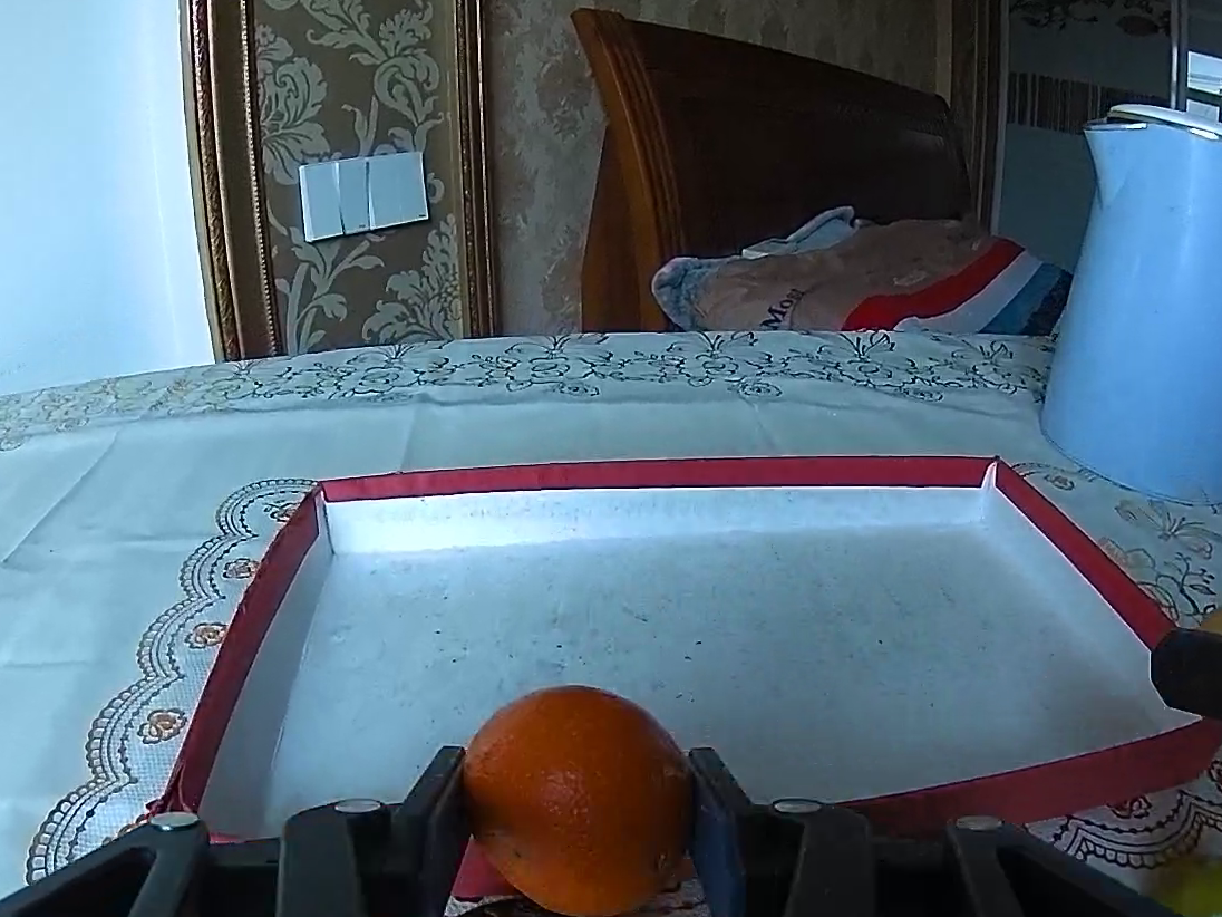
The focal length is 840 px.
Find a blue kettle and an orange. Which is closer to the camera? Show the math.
Blue kettle: at (1171, 339), depth ≈ 38.1 cm
Orange: at (575, 782), depth ≈ 12.7 cm
Comparison: 12.7 < 38.1
Closer to the camera: orange
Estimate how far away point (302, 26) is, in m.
0.74
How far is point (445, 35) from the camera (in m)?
0.88
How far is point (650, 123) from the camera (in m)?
1.13
